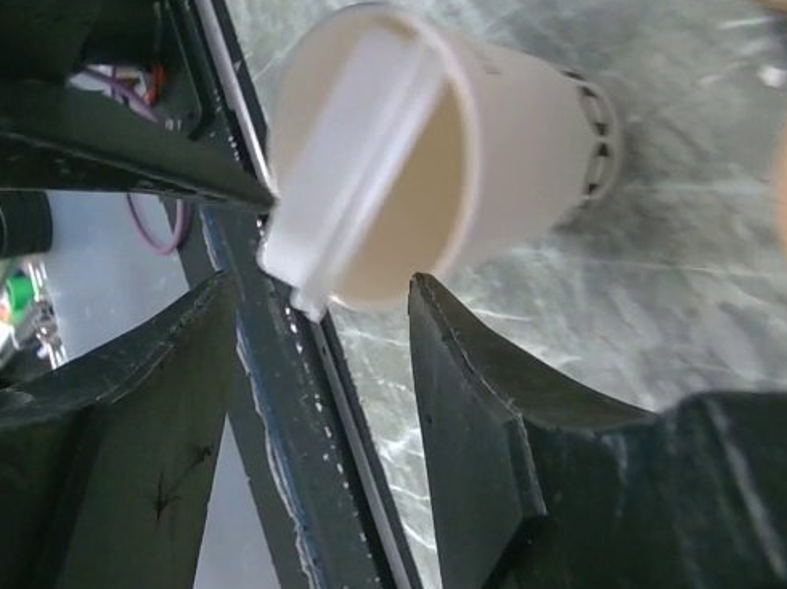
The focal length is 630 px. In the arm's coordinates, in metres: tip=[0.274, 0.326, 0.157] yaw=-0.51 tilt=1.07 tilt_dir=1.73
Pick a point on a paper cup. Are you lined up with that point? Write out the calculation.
Paper cup: at (526, 156)
Going straight down, the gripper lands at: (614, 227)
Offset right in the picture ≈ 0.017 m, ignoring height (the point only appears left of the landing spot because of the viewpoint)
Offset up in the picture ≈ 0.030 m
Picture right, in the arm's axes = (cos(yaw), sin(yaw)) = (cos(-0.51), sin(-0.51)) = (0.873, -0.488)
Picture up, in the arm's axes = (-sin(yaw), cos(yaw)) = (0.488, 0.873)
Move = offset right · picture right + offset up · picture up = 0.017 · (0.873, -0.488) + 0.030 · (0.488, 0.873) = (0.029, 0.018) m
Target = tip + move = (0.274, 0.326) + (0.029, 0.018) = (0.303, 0.344) m
Distance to move = √(0.029² + 0.018²) = 0.034 m
Lined up (within 0.02 m)? 0.034 ≥ 0.02, so no
